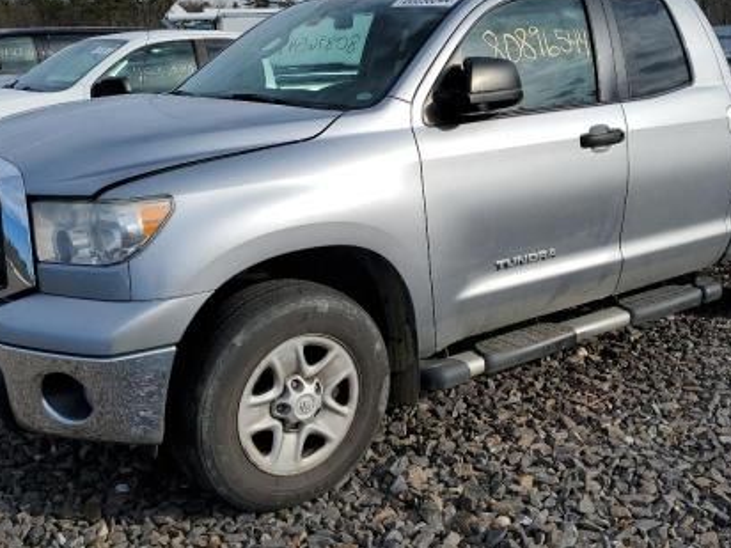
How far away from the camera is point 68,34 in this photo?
11.3 meters

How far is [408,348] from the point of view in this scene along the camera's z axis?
3.38 metres

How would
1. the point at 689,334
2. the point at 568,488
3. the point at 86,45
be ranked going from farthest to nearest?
the point at 86,45, the point at 689,334, the point at 568,488

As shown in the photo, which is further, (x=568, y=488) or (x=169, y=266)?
(x=568, y=488)

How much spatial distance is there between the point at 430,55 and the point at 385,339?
1.10 meters

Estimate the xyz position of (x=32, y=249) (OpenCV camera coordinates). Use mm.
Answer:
(-1038, -79, 2844)

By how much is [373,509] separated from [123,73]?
19.3 feet

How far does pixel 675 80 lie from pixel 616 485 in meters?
2.01

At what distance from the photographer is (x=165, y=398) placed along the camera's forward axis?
2844 millimetres

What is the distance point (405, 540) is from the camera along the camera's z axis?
120 inches

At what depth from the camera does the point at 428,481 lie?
3.42 meters

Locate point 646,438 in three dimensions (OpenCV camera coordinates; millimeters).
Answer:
(1181, 692, 3703)

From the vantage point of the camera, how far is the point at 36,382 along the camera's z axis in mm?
2833

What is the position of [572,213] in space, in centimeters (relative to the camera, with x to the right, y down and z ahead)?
(87, -25, 369)

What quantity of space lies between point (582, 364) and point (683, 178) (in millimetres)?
1077

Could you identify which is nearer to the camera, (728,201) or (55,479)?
(55,479)

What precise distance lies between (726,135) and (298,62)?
2.13m

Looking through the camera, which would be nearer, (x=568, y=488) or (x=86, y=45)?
(x=568, y=488)

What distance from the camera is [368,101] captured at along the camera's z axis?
10.9 ft

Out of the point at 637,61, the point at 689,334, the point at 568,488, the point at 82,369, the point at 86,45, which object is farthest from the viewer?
the point at 86,45

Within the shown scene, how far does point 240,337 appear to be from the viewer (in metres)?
2.88

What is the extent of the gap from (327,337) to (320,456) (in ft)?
1.46

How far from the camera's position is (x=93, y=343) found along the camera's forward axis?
8.88ft
